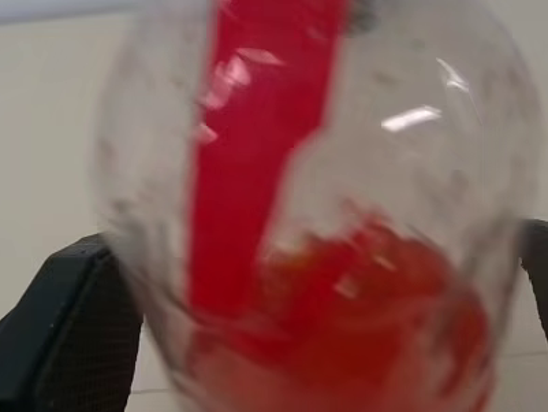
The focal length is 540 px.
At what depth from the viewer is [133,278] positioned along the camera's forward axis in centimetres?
8.9

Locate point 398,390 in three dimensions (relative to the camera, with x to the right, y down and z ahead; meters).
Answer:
(0.025, 0.037, 0.108)

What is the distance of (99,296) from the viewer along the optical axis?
7.6 centimetres

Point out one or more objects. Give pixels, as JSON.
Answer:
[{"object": "drink", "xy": [335, 383]}, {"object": "bottle", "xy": [316, 219]}]

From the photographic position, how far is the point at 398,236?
0.114 m

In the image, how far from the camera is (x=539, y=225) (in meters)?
0.092

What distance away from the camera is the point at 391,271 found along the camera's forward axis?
10.9cm

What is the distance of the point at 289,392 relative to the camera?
10.4 cm

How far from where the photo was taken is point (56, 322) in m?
0.067

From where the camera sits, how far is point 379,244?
111 millimetres

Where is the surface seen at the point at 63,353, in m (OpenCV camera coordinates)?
(-0.025, 0.018, 0.066)
